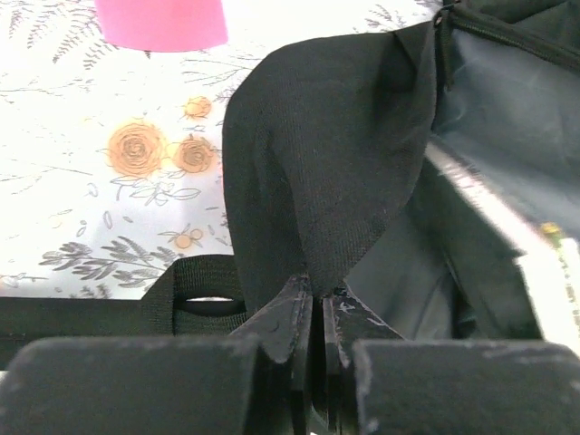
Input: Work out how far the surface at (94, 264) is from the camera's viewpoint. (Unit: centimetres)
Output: 29.3
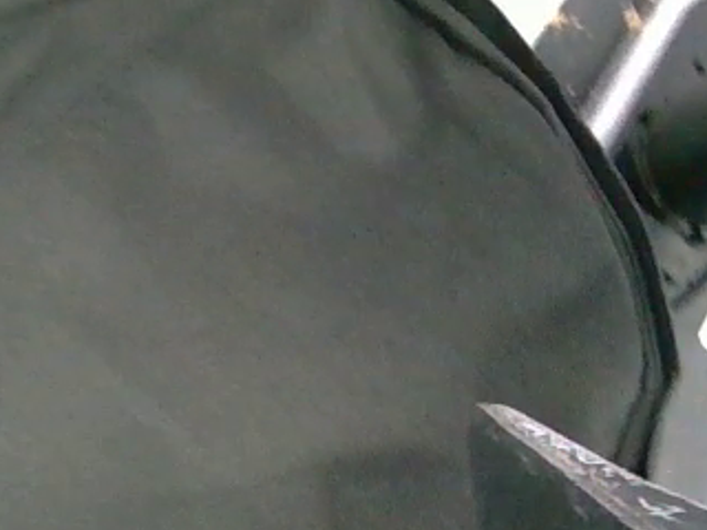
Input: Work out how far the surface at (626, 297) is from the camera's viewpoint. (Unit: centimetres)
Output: 27.3
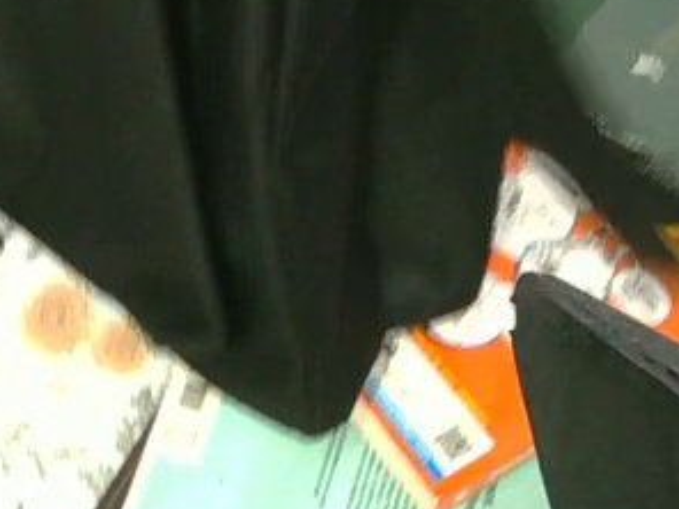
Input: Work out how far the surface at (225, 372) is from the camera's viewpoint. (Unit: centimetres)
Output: 33.8
